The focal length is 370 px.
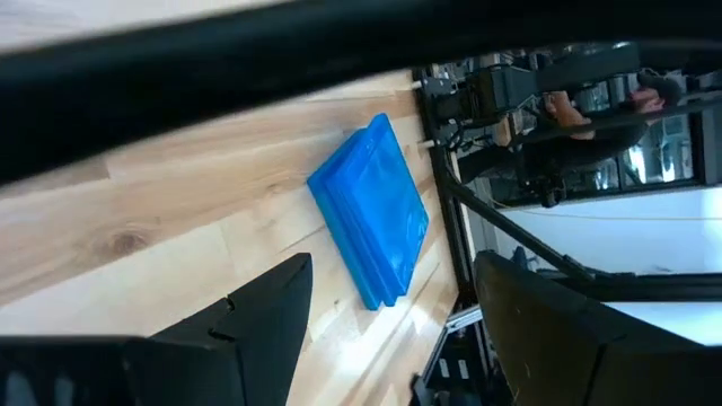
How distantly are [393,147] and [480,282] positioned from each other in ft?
1.152

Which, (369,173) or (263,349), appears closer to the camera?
(263,349)

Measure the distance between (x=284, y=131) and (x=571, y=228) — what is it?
4237 mm

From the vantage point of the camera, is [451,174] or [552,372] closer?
[552,372]

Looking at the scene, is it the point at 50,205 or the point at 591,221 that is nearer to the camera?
the point at 50,205

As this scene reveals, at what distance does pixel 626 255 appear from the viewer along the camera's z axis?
12.239 ft

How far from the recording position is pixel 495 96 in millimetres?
597

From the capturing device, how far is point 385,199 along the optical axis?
0.406 m

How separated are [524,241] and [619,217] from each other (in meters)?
3.808

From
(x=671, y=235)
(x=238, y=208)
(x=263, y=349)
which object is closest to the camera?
(x=263, y=349)

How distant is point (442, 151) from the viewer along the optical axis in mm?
682

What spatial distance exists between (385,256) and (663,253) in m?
4.381

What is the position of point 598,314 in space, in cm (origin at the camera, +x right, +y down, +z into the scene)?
(4.4, 2.0, 6.7)

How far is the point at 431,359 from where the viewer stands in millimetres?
567

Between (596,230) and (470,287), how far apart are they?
3.784 meters

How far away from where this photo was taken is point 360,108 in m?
0.465

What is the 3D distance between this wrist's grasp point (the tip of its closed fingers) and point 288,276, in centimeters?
3.7

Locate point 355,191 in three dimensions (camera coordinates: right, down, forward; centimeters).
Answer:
(-0.7, -1.5, 35.6)

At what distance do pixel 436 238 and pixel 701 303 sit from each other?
1.367ft

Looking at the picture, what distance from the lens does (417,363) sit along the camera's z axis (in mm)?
519

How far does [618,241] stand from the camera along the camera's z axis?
372.6cm

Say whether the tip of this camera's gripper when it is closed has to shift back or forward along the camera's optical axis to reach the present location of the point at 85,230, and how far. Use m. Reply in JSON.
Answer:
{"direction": "forward", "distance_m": 0.075}

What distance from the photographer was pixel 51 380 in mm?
35

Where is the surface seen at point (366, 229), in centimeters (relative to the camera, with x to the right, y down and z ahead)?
(0.3, 2.3, 37.3)

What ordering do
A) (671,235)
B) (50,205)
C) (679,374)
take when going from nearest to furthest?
(679,374) < (50,205) < (671,235)

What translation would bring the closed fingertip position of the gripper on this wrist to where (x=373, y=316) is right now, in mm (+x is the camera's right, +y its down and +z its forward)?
(2, 109, 318)

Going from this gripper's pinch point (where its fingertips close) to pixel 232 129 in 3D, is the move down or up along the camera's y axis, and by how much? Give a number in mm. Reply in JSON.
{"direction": "up", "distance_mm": 78}
